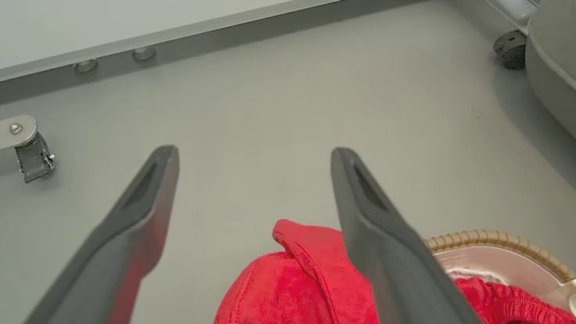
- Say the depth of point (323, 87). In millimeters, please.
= 589
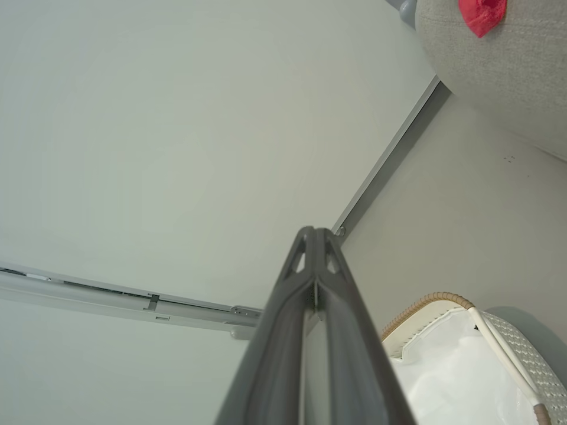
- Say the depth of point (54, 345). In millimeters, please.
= 685
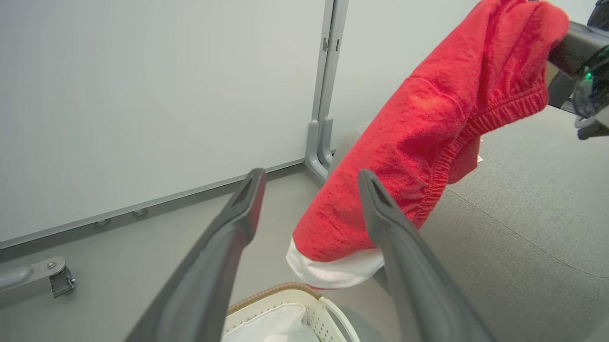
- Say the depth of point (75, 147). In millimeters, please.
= 479
